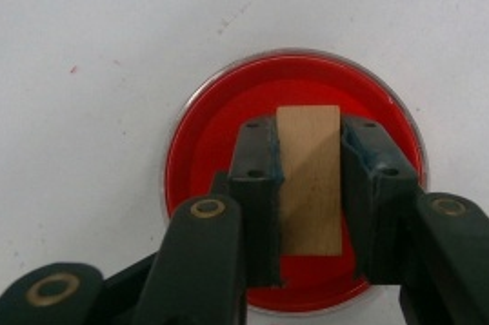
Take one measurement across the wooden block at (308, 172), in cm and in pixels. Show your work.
True size ≈ 3.8 cm
Edges: (307, 105), (311, 254)
Apparent size = sqrt((311 - 307)^2 + (254 - 105)^2) = 149 px
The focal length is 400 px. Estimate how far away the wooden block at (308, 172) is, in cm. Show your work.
Distance from the camera = focal length * true size / apparent size = 400 * 3.8 / 149 = 10.2 cm
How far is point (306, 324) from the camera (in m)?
0.130
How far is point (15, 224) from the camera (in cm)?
13.7
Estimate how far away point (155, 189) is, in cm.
13.4
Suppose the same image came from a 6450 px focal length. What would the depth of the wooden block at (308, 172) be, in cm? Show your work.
Distance from the camera = focal length * true size / apparent size = 6450 * 3.8 / 149 = 164.5 cm
